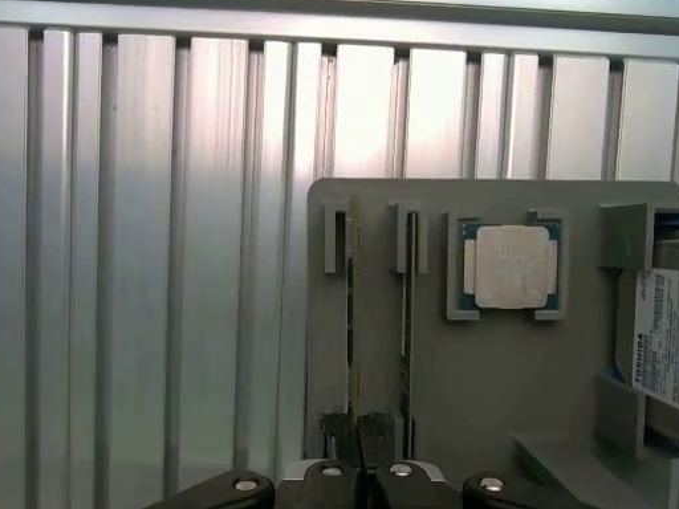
1. Based on this photo, what's the distance between the grey parts holder at column 496, row 386 and the spot at column 439, row 385?
3.2 centimetres
2. Guess how far the ribbed metal worktop at column 98, row 279 is from the lens.
(1) 43.5 centimetres
(2) 28.5 centimetres
2
3. Check: the square silver processor at column 508, row 268 nearer than 50 centimetres to camera?
(1) Yes
(2) No
1
4. Where along the depth axis is the spot at column 55, row 161, counting from the camera?
(1) 18.3 centimetres
(2) 28.3 centimetres
(3) 11.8 centimetres
2
5. Find the distance between the grey parts holder at column 496, row 386 and the camera.
(1) 28.7 centimetres
(2) 13.9 centimetres
(3) 121.9 centimetres
(4) 59.2 centimetres
1
